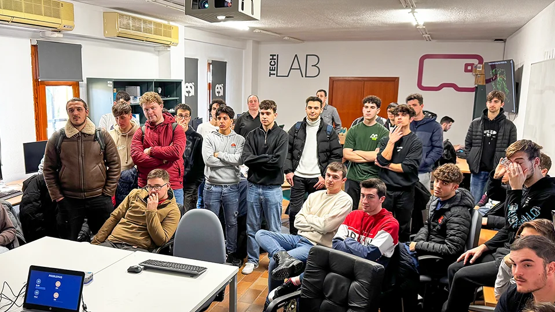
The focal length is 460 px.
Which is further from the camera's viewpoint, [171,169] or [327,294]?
[171,169]

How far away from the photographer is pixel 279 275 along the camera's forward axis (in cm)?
331

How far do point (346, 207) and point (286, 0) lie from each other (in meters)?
3.08

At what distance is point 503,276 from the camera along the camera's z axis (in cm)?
289

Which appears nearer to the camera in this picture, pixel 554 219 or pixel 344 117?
pixel 554 219

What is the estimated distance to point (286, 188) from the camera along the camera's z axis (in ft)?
18.8

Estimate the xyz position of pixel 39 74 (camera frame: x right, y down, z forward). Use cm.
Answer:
(-309, -105, 580)

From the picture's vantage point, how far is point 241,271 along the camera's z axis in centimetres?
451

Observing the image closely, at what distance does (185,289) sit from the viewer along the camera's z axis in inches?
101

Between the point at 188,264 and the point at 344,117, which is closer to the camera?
the point at 188,264

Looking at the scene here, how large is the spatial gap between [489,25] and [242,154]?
5572 mm

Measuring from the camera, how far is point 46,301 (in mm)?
2243

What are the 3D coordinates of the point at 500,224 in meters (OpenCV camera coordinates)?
(1.95, 0.60, 4.12)

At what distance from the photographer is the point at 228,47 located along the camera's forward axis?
11.1 meters

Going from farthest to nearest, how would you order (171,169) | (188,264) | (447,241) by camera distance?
1. (171,169)
2. (447,241)
3. (188,264)

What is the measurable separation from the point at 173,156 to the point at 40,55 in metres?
2.88

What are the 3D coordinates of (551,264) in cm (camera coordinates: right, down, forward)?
(134, 53, 232)

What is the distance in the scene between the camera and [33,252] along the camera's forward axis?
3069 millimetres

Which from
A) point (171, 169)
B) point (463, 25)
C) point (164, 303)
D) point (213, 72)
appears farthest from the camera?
point (213, 72)

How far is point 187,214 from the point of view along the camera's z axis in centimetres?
336

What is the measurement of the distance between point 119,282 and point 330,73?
9807mm

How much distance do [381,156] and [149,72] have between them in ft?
17.0

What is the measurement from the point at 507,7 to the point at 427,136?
1974 mm
